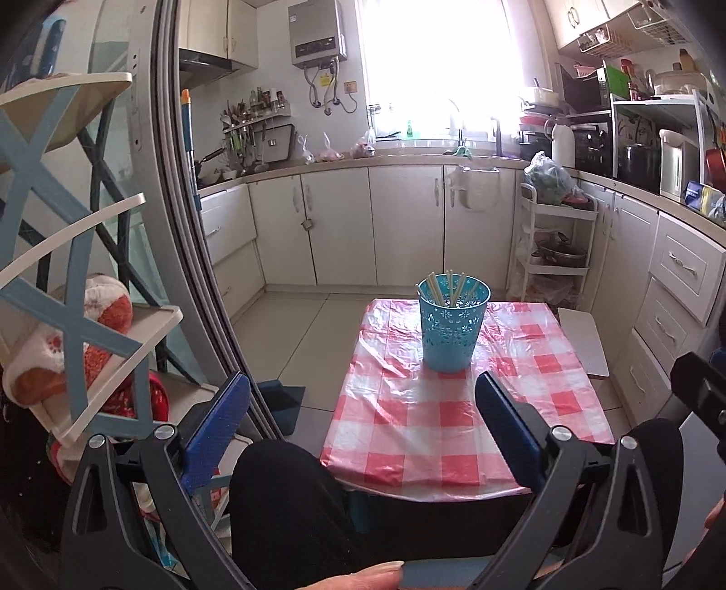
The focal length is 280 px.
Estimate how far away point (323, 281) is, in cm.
167.0
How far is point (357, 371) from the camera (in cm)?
53.9
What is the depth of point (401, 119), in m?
1.604
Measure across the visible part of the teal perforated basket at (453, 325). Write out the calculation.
Actual size ≈ 10.9 cm
Opposite edges: (421, 327), (482, 323)
Size in pixels = √((482 − 421)² + (327 − 323)²) = 61 px
